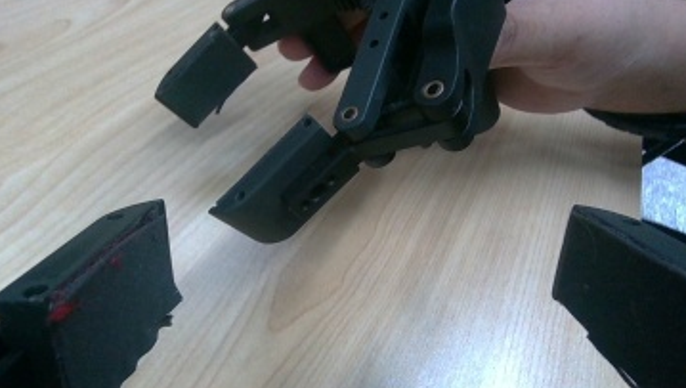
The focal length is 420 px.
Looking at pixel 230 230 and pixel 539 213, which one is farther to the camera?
pixel 539 213

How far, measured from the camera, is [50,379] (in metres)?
0.058

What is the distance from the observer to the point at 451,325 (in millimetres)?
160

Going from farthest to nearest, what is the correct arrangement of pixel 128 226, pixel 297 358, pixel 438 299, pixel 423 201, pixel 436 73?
pixel 423 201
pixel 438 299
pixel 297 358
pixel 436 73
pixel 128 226

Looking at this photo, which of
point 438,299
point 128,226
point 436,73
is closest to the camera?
point 128,226

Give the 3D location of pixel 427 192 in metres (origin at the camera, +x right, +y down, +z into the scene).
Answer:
(0.041, -0.001, 0.208)

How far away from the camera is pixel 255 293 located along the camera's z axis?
15.4cm

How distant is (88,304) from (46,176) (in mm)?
141

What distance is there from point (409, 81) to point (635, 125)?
0.150 m

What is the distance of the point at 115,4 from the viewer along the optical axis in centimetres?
27.8

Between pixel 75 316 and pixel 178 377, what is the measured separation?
8.0 cm

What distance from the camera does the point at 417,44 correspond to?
0.125 meters

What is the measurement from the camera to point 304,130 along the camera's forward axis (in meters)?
0.114

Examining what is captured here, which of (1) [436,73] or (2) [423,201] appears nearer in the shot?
(1) [436,73]

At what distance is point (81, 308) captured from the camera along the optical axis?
6.2cm

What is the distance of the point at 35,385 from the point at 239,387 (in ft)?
0.264

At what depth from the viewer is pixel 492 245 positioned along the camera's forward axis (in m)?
0.192

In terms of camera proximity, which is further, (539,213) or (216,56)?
(539,213)

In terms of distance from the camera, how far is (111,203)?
0.556 ft

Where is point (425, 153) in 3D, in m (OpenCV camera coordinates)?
(0.044, -0.022, 0.228)

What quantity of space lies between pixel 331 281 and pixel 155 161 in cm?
10.0

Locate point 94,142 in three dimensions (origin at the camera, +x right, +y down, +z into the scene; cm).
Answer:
(-11.7, -2.4, 19.1)

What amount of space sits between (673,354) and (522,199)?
6.23 inches
